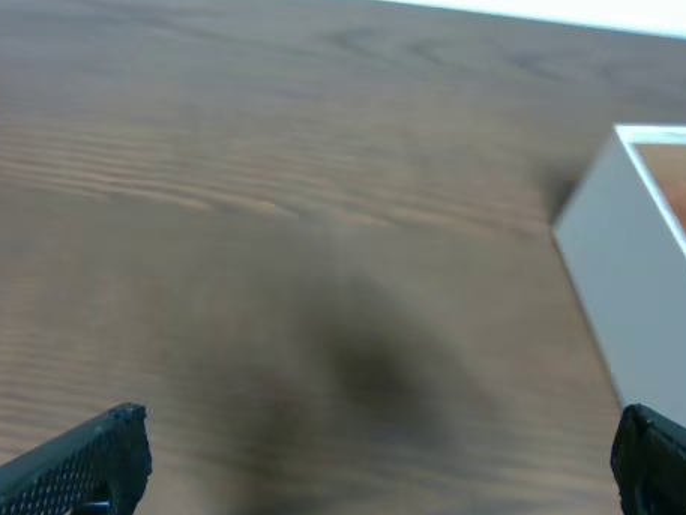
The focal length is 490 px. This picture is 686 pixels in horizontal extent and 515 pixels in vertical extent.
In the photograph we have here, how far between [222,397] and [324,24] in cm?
41.0

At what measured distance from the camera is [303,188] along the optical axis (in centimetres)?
37.8

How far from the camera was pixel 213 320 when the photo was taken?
0.307 metres

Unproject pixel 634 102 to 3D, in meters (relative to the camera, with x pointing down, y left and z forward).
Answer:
(-0.157, -0.295, 0.473)

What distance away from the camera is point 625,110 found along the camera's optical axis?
46.5 centimetres

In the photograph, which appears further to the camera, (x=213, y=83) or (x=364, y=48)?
(x=364, y=48)

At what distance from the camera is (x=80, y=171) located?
37.5cm

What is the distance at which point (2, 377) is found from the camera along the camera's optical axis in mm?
280

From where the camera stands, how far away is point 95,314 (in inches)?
12.05

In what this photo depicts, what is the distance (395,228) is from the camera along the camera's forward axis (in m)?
0.359

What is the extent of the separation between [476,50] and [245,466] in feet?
1.503

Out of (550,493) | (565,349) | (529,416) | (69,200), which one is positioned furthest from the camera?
(69,200)

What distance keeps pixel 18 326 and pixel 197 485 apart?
14.7cm

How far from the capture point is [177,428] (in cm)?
26.8

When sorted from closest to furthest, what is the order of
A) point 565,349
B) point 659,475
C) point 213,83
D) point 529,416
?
1. point 659,475
2. point 529,416
3. point 565,349
4. point 213,83

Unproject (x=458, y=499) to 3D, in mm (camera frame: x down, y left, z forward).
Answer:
(127, -61, 252)

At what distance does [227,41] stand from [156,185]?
20.2 centimetres

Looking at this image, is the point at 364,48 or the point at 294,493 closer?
the point at 294,493

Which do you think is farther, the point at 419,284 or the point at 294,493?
the point at 419,284

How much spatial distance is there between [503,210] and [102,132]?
32.6 cm

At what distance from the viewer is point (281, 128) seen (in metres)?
0.418

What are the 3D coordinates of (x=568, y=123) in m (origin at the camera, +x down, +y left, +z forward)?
(-0.126, -0.213, 0.446)

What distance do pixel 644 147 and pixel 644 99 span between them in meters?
0.243
